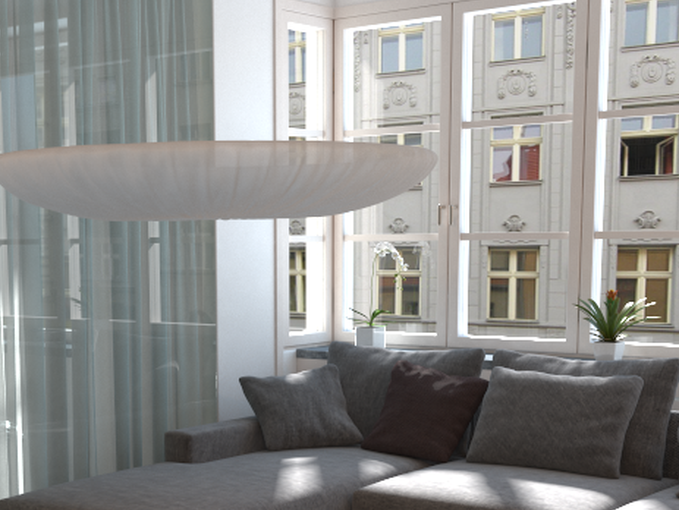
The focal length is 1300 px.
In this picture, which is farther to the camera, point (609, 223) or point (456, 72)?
point (609, 223)

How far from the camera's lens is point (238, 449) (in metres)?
5.72

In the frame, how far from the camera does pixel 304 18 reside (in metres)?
6.71

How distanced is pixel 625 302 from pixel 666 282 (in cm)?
213

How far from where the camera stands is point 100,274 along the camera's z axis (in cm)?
553

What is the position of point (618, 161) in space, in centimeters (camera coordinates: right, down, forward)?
(1298, -420, 6400)

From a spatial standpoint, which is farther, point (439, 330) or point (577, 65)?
point (439, 330)

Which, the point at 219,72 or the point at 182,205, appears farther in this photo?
the point at 219,72

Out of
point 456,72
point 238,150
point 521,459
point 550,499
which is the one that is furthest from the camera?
point 456,72

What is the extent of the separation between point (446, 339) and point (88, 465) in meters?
2.00

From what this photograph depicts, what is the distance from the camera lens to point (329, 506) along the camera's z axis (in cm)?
495

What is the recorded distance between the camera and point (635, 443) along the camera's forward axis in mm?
5221

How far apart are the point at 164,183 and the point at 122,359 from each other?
6.83ft

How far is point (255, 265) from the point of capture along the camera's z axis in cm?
641

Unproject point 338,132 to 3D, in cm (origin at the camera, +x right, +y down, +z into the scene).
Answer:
(-2, -62, 690)

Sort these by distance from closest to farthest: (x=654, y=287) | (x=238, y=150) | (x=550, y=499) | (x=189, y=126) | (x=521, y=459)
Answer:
(x=238, y=150) < (x=550, y=499) < (x=521, y=459) < (x=189, y=126) < (x=654, y=287)

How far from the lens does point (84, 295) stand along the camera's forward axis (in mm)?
5451

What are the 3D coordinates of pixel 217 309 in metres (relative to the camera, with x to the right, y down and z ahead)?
(-0.58, 0.26, 6.17)

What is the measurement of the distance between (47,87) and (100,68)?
32cm

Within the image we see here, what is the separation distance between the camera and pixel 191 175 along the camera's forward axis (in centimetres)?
367

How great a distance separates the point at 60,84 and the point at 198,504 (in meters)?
1.88

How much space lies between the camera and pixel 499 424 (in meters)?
5.41

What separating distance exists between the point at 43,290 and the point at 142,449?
0.93m
